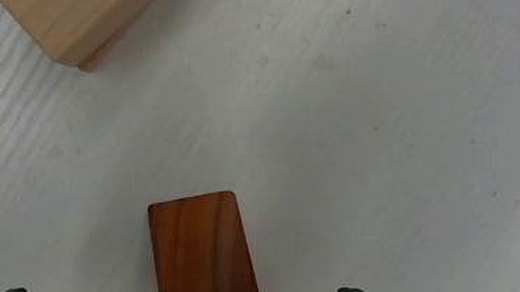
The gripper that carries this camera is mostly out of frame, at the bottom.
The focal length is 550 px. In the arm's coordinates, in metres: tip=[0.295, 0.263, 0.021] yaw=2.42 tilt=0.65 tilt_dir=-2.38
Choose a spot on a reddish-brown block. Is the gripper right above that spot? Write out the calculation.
Reddish-brown block: pixel (204, 274)
Where the gripper would land: (181, 267)
Error right in the picture ≈ 0.007 m
Error up in the picture ≈ -0.002 m
Picture right, in the arm's axes = (cos(yaw), sin(yaw)) = (cos(2.42), sin(2.42)) = (-0.751, 0.661)
Picture up, in the arm's axes = (-sin(yaw), cos(yaw)) = (-0.661, -0.751)
Move = error right * picture right + error up * picture up = 0.007 * (-0.751, 0.661) + (-0.002) * (-0.661, -0.751) = (-0.004, 0.006) m
Goal = tip + move = (0.295, 0.263) + (-0.004, 0.006) = (0.291, 0.269) m
Length of the move = sqrt((-0.004)^2 + 0.006^2) = 0.007 m
Lined up (within 0.02 m)? 0.007 < 0.02, so yes
